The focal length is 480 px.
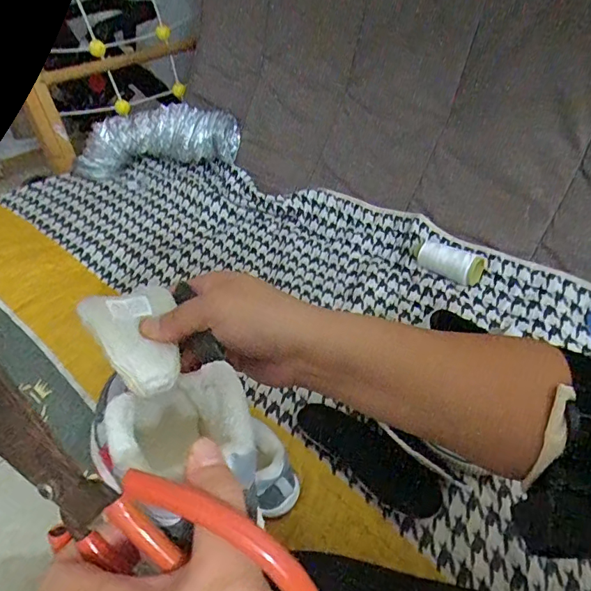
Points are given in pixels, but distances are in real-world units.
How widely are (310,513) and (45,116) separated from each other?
1117mm

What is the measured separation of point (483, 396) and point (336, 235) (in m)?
0.644

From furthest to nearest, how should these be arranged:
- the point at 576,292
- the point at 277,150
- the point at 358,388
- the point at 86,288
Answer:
1. the point at 277,150
2. the point at 86,288
3. the point at 576,292
4. the point at 358,388

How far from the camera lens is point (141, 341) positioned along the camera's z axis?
290 millimetres

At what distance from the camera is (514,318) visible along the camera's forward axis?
0.696 m

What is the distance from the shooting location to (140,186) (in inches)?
41.94

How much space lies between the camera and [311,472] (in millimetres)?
525

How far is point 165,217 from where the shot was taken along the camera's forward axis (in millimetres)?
985

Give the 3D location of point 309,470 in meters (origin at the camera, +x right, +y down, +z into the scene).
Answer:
(0.015, 0.190, 0.527)

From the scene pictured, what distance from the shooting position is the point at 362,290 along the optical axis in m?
0.758

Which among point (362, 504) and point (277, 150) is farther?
point (277, 150)

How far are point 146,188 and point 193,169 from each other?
119mm

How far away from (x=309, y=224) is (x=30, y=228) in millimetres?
530

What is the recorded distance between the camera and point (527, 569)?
477mm

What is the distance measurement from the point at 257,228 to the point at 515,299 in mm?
489

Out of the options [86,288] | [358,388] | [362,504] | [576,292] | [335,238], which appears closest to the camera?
[358,388]

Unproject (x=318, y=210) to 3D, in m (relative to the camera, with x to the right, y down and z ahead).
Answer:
(0.045, -0.167, 0.953)

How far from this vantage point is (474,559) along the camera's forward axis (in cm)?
47.4

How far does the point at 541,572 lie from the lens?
0.474 meters

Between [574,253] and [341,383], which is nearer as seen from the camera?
[341,383]

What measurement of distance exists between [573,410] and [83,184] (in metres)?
1.034

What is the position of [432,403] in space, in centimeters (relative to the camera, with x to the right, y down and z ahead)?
(8.2, 6.5, 28.9)

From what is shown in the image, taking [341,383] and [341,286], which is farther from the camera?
[341,286]
